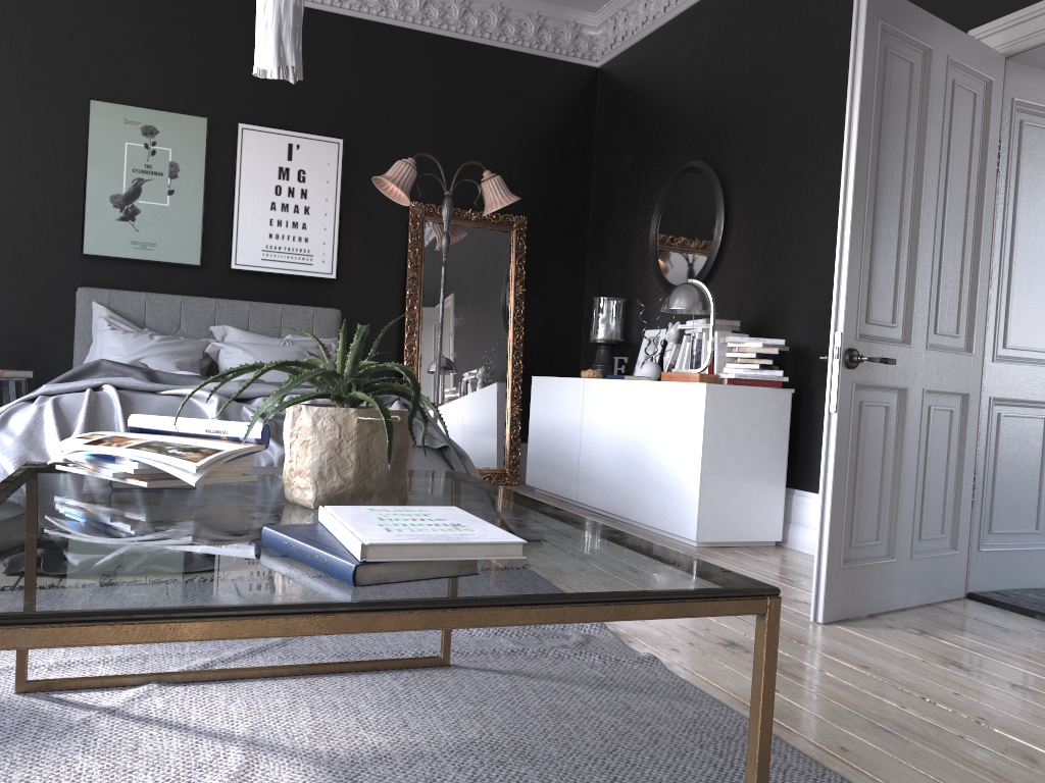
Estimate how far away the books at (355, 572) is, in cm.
126.5
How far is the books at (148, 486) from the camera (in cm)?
191.8
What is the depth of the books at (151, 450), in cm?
183.6
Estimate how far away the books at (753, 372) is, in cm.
505.9
